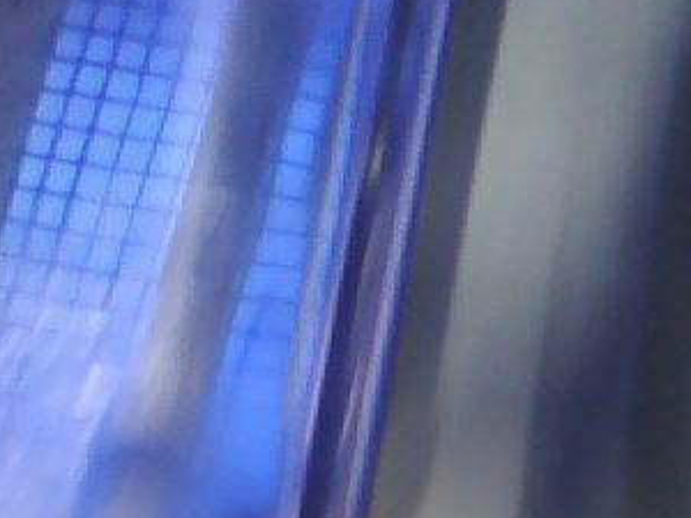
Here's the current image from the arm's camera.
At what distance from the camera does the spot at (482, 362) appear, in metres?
0.218m.

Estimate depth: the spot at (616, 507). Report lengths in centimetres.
21.1cm.

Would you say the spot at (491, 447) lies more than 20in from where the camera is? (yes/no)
No.

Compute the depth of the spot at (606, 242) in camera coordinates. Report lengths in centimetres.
22.4cm.

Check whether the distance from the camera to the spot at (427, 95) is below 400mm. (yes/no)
Yes.

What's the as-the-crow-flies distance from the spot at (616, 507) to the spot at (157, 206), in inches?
4.3in.

